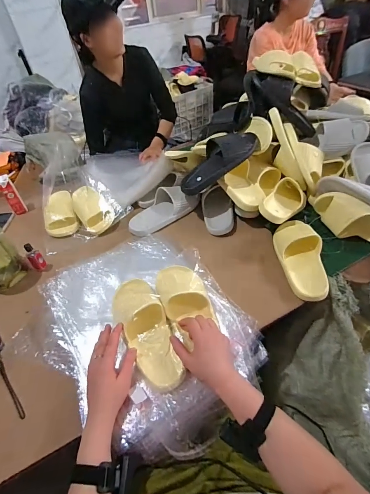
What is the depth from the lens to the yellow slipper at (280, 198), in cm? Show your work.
Edge pixels: (299, 185), (268, 221)
Physical size across the view ≈ 14.3 cm
Size in pixels = √((299 − 268)² + (221 − 185)²) = 48 px
Focal length ≈ 260 px
Depth = focal length × physical size ÷ size in pixels = 260 × 14.3 ÷ 48 = 77.5 cm
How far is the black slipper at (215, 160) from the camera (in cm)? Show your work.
Edge pixels: (181, 190), (254, 133)
Physical size across the view ≈ 27.9 cm
Size in pixels = √((254 − 181)² + (190 − 133)²) = 93 px
Depth = focal length × physical size ÷ size in pixels = 260 × 27.9 ÷ 93 = 78.0 cm
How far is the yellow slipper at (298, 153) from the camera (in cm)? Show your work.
Edge pixels: (271, 108), (312, 193)
Physical size across the view ≈ 29.9 cm
Size in pixels = √((312 − 271)² + (193 − 108)²) = 94 px
Depth = focal length × physical size ÷ size in pixels = 260 × 29.9 ÷ 94 = 82.7 cm
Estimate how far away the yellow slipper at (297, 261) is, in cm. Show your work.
Edge pixels: (294, 220), (307, 301)
Physical size across the view ≈ 21.2 cm
Size in pixels = √((307 − 294)² + (301 − 220)²) = 82 px
Depth = focal length × physical size ÷ size in pixels = 260 × 21.2 ÷ 82 = 67.2 cm
